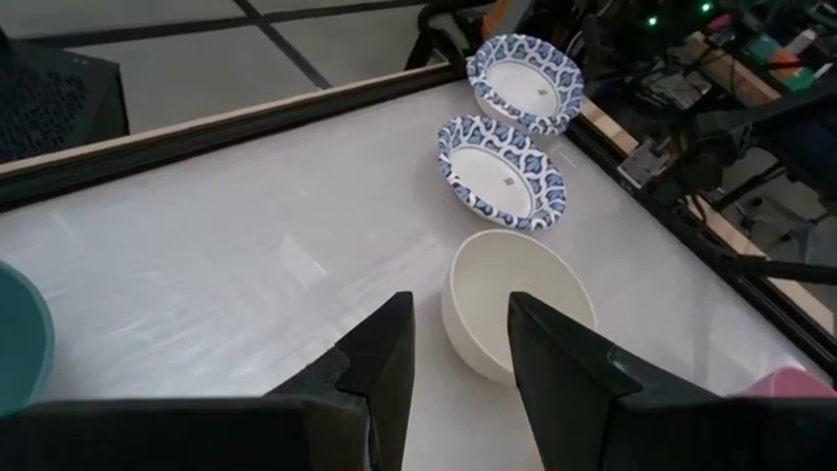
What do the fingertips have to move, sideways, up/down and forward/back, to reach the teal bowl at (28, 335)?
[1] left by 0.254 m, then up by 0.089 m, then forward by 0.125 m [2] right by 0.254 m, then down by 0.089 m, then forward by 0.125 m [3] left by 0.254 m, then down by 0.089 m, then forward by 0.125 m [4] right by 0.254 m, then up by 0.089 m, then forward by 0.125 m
3

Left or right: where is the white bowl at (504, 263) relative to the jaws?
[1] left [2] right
2

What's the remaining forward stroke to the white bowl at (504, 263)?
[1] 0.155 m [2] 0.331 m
2

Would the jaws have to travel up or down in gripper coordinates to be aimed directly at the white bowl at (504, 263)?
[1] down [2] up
1

